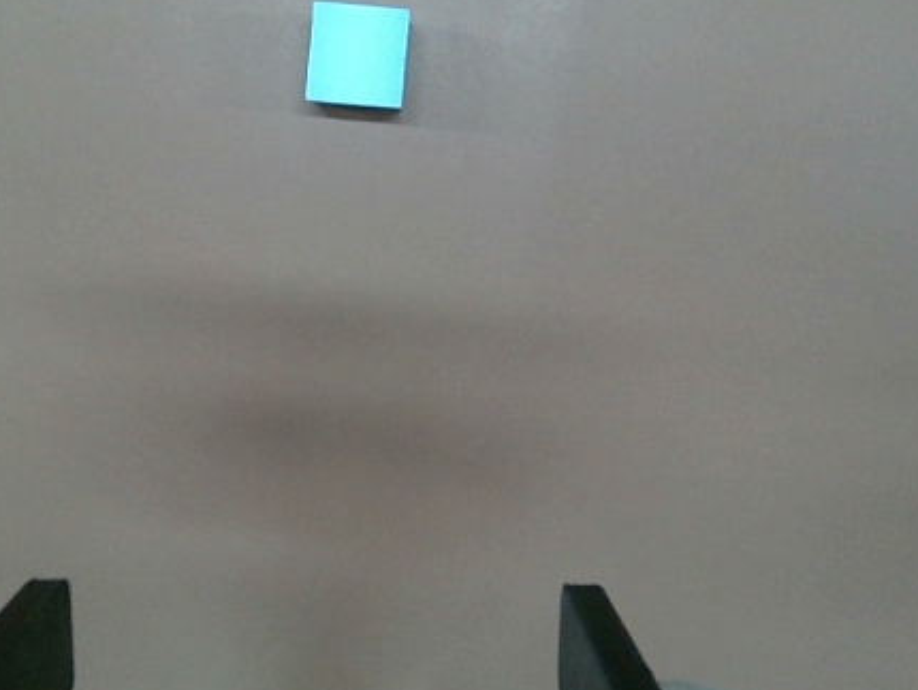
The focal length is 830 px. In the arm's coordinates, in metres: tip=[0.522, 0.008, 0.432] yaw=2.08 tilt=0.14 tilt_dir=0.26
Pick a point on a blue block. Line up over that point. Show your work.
Blue block: pixel (357, 48)
Going straight down, the gripper lands at: (378, 237)
Error right in the image ≈ -0.009 m
Error up in the image ≈ 0.127 m
Image right, in the arm's axes = (cos(yaw), sin(yaw)) = (cos(2.08), sin(2.08)) = (-0.487, 0.873)
Image up, in the arm's axes = (-sin(yaw), cos(yaw)) = (-0.873, -0.487)
Move = error right × image right + error up × image up = -0.009 × (-0.487, 0.873) + 0.127 × (-0.873, -0.487) = (-0.106, -0.070) m
New position = tip + move = (0.522, 0.008) + (-0.106, -0.070) = (0.416, -0.062) m
Length of the move = √((-0.106)² + (-0.070)²) = 0.127 m
Lined up already (within 0.02 m)? 0.127 ≥ 0.02, so no
